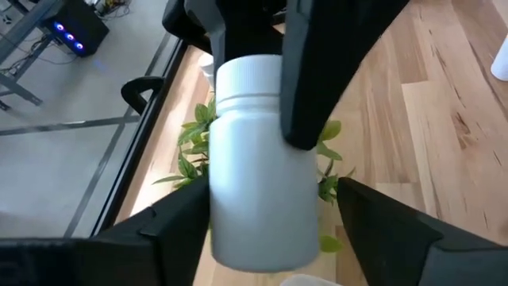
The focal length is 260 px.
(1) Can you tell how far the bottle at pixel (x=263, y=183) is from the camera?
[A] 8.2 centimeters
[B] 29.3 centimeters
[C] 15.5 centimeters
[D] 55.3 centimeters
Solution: A
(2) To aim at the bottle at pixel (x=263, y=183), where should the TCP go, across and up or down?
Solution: Left by 0.7 centimeters, up by 1.6 centimeters
